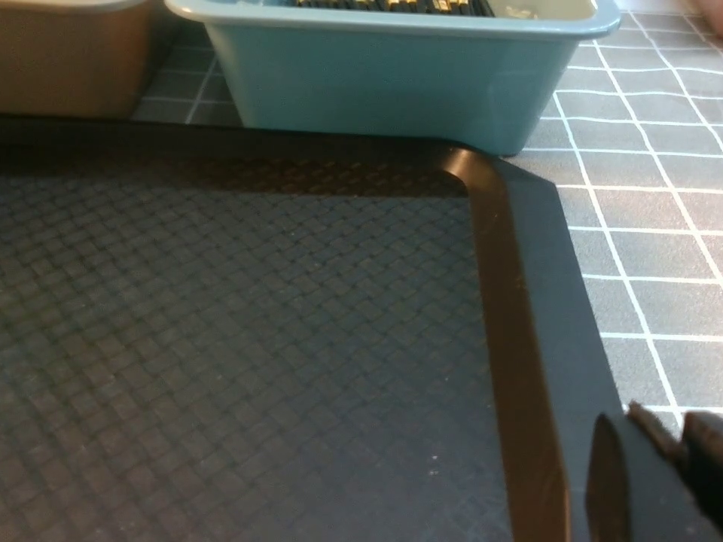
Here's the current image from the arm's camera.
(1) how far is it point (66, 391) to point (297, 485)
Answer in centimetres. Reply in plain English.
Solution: The distance is about 9.9 cm.
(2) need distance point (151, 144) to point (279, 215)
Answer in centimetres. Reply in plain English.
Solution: Around 9.4 cm, point to point.
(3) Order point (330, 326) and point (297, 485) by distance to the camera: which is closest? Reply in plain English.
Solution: Should be point (297, 485).
